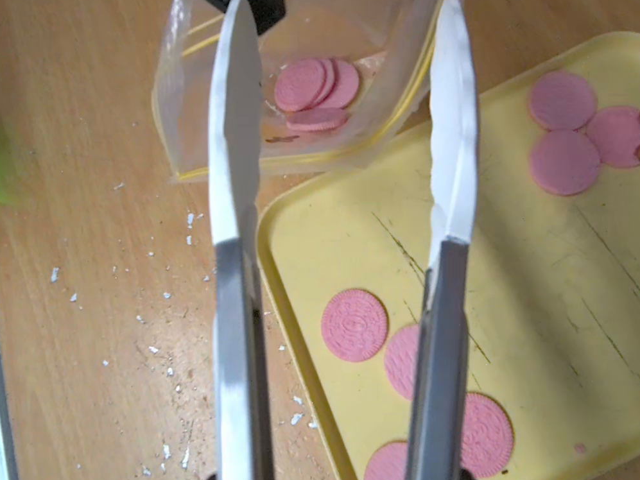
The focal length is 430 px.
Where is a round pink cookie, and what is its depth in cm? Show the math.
Location: (352, 320)
Opposite edges: (321, 325), (387, 325)
Size in pixels = 387 - 321 = 66 px
Actual size ≈ 4.2 cm
Distance = focal length · actual size / size in pixels = 430 · 4.2 / 66 = 27.4 cm
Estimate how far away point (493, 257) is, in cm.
27.6
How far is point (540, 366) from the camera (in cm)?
25.5
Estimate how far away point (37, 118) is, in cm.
36.3
